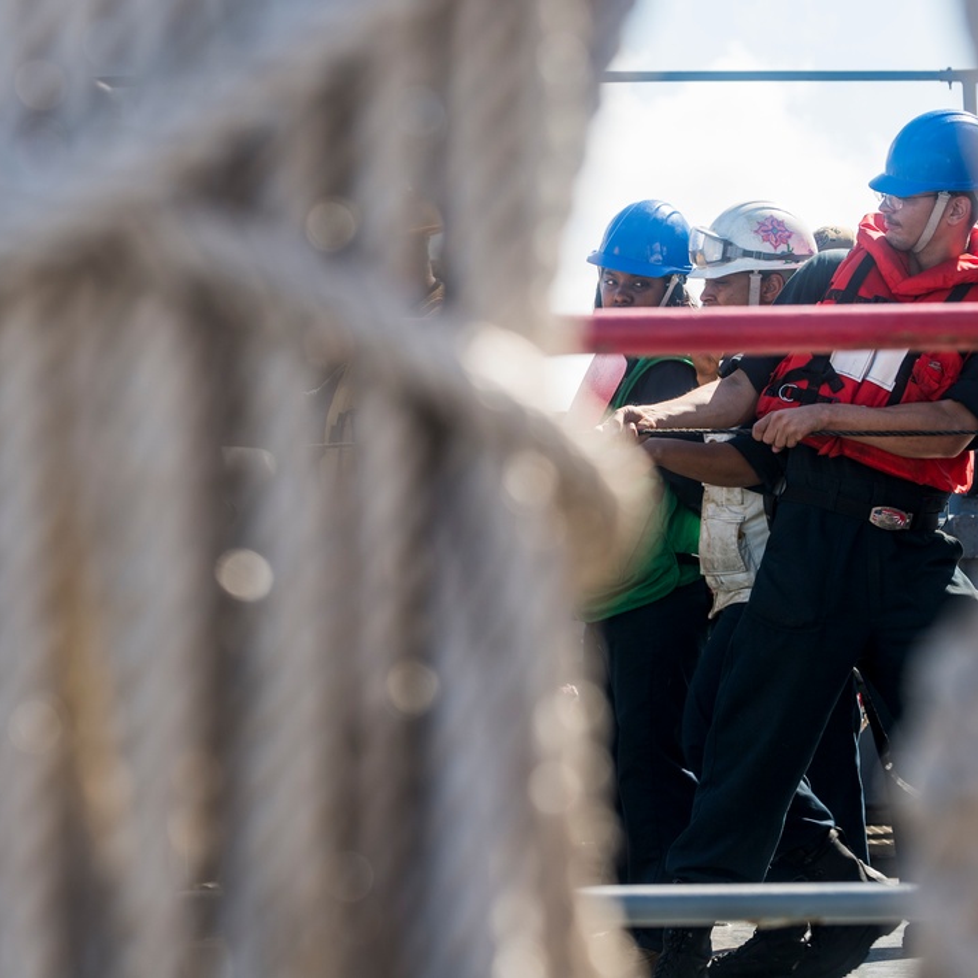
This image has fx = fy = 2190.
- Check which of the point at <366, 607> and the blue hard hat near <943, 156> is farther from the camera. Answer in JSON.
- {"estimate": "blue hard hat near <943, 156>"}
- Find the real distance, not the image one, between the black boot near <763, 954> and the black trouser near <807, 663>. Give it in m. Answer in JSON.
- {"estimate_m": 0.69}
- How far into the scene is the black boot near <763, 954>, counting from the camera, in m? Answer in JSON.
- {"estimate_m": 4.50}
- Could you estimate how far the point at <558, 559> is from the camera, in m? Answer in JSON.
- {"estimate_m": 2.24}
